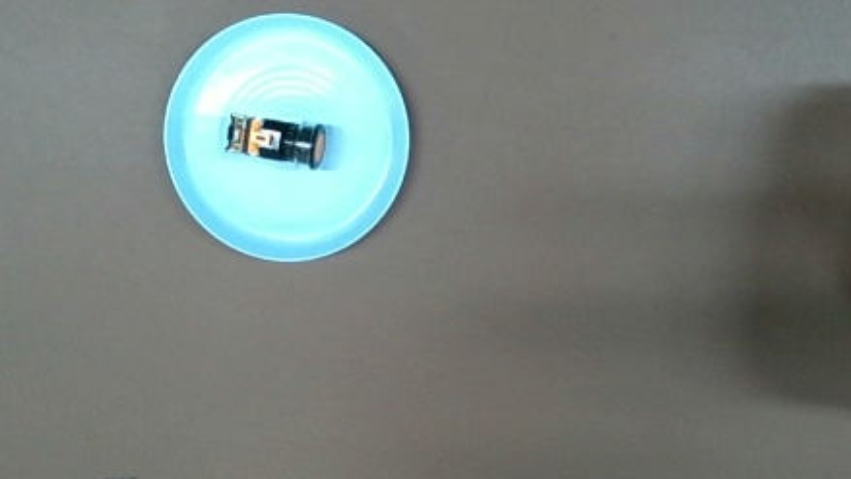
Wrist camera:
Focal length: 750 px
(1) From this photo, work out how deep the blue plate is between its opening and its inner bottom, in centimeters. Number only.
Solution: 1.0
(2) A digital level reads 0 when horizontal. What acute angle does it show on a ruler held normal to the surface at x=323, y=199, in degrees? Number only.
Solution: 88
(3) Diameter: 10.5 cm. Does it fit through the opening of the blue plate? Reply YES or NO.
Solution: YES.
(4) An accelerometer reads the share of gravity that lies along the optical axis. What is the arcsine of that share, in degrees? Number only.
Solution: 82
